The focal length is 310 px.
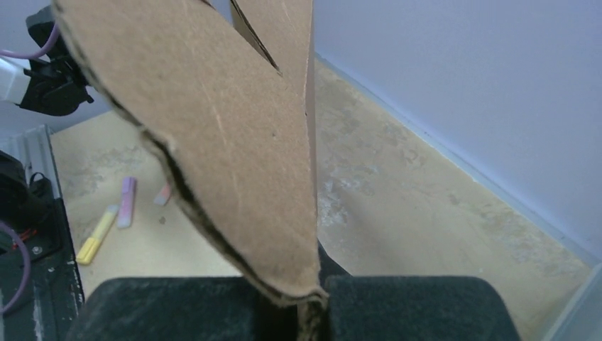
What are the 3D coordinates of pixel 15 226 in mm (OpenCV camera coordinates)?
(-526, 93, 549)

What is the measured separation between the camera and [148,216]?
1.953 feet

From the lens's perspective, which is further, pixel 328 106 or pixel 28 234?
pixel 328 106

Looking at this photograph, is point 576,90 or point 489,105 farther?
point 489,105

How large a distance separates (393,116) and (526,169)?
29.0 centimetres

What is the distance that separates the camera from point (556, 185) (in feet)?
1.70

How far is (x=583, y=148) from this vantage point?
0.46 m

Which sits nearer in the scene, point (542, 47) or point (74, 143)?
point (542, 47)

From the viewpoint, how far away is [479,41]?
1.679 feet

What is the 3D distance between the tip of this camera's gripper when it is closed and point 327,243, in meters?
0.41

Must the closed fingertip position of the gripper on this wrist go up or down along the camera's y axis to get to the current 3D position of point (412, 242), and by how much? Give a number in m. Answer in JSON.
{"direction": "down", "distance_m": 0.092}

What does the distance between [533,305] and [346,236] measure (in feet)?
0.98

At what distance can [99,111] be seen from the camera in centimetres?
79.4

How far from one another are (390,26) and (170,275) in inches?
25.63

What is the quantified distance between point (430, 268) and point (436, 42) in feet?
1.36

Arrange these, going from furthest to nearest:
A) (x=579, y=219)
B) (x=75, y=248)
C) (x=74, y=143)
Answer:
(x=74, y=143) → (x=75, y=248) → (x=579, y=219)

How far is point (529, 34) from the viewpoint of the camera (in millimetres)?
446

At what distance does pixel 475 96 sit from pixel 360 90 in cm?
29.2

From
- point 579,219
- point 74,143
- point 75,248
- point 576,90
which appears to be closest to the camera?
point 576,90

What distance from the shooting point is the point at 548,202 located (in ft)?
1.78

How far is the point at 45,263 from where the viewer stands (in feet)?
1.77

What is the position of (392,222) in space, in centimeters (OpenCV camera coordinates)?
(15.5, 8.6, 56.1)

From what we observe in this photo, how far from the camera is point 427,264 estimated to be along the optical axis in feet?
1.67

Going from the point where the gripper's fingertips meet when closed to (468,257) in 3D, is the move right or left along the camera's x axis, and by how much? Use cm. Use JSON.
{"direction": "right", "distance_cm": 27.3}

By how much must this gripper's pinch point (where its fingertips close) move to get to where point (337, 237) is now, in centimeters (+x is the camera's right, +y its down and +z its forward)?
(5.6, 8.6, 40.0)

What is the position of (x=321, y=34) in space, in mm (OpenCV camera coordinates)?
(40, -398, 872)

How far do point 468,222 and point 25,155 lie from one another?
0.96m
